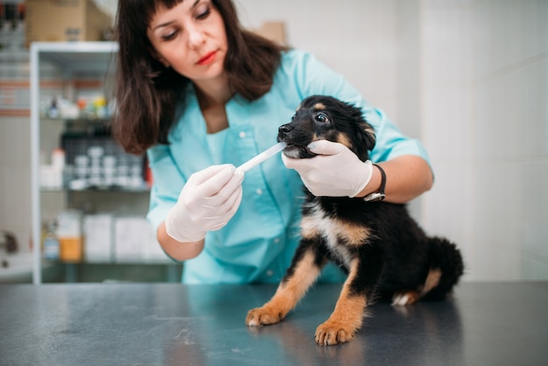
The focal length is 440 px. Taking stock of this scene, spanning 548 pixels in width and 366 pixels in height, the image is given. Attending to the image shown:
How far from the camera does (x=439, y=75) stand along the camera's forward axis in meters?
2.52

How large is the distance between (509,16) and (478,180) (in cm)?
82

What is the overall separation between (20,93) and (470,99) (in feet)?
10.4

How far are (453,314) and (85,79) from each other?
10.4 feet

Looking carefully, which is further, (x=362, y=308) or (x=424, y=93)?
(x=424, y=93)

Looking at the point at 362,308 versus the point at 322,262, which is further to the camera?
the point at 322,262

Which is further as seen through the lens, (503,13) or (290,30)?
(290,30)

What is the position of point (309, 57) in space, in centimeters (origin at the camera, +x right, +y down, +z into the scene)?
(12, -43, 151)

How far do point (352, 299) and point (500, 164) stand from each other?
127 centimetres

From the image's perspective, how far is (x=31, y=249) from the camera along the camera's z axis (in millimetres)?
3303

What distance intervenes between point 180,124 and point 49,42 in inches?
78.2

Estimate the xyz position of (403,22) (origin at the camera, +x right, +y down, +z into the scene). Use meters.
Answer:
(0.88, -1.10, 3.01)

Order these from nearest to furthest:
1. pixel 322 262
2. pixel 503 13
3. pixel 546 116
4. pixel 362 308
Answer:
pixel 362 308
pixel 322 262
pixel 546 116
pixel 503 13

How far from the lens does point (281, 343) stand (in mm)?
940

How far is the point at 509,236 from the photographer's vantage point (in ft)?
5.98

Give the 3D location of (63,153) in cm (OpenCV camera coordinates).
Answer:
(-149, -21, 311)

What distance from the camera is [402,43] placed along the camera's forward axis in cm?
302

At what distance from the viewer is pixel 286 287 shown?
1.15m

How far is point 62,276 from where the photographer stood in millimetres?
3232

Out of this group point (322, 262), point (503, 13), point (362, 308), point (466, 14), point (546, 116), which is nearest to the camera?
point (362, 308)

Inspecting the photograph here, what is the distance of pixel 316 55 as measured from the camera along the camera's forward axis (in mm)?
3264

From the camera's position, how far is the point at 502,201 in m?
1.90

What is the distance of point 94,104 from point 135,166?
53 centimetres
